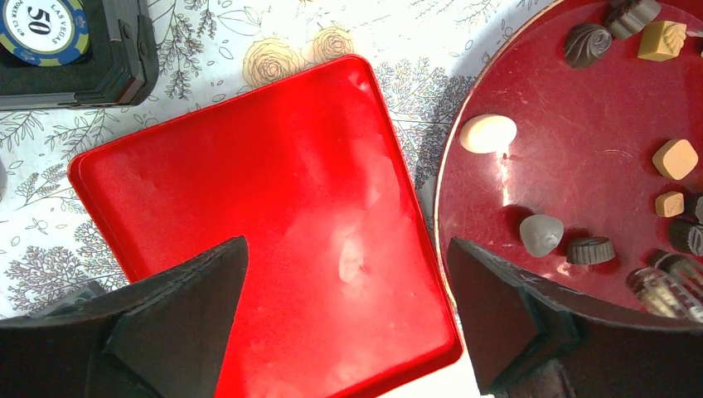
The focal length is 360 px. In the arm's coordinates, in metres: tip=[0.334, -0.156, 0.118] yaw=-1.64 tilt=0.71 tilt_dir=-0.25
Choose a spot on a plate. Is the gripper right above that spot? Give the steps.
Plate: pixel (580, 166)
Spot straight below the gripper: (326, 202)
Offset right in the picture ≈ 0.196 m
Offset up in the picture ≈ 0.026 m
Picture right, in the arm's axes = (cos(yaw), sin(yaw)) = (cos(-1.64), sin(-1.64)) = (-0.069, -0.998)
Picture up, in the arm's axes = (-sin(yaw), cos(yaw)) = (0.998, -0.069)
Move = offset right × picture right + offset up × picture up = 0.196 × (-0.069, -0.998) + 0.026 × (0.998, -0.069) = (0.012, -0.197) m
Target = tip + move = (0.334, -0.156) + (0.012, -0.197) = (0.346, -0.353) m
Distance to move = √(0.012² + (-0.197)²) = 0.197 m
Lined up (within 0.02 m)? 0.197 ≥ 0.02, so no
